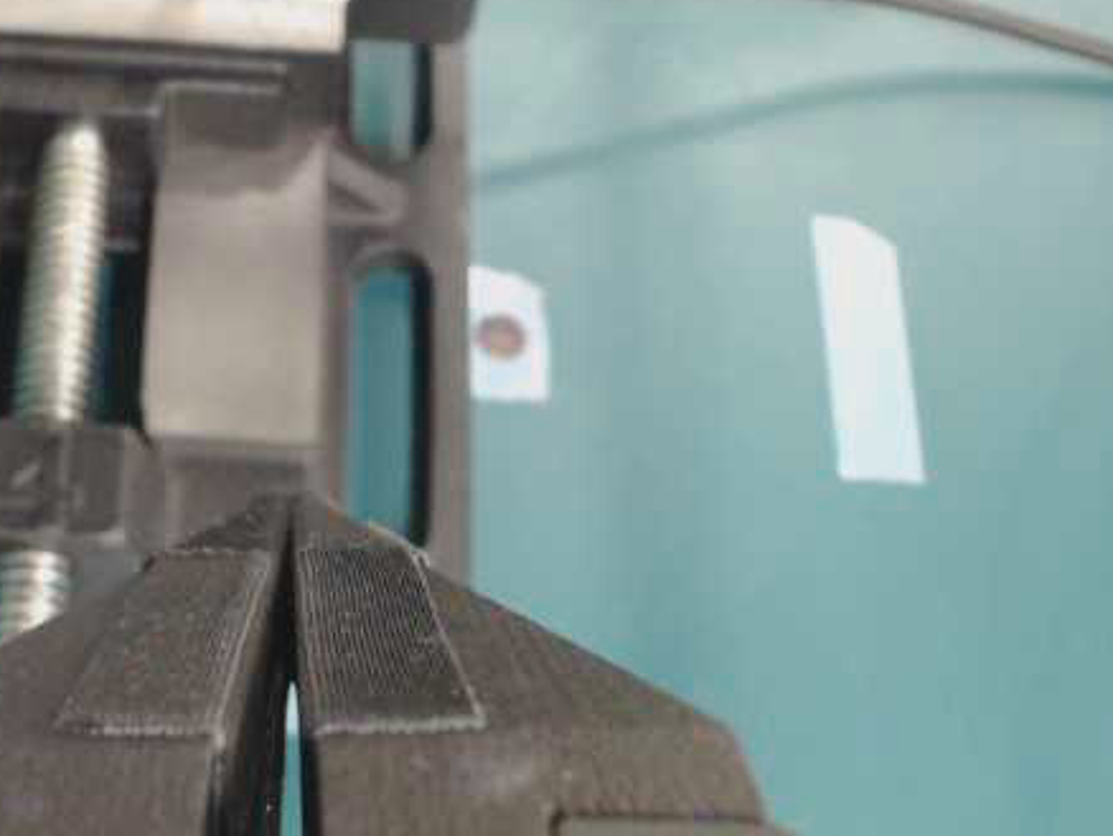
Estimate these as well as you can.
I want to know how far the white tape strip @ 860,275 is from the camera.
346 mm
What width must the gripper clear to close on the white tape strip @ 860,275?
17 mm
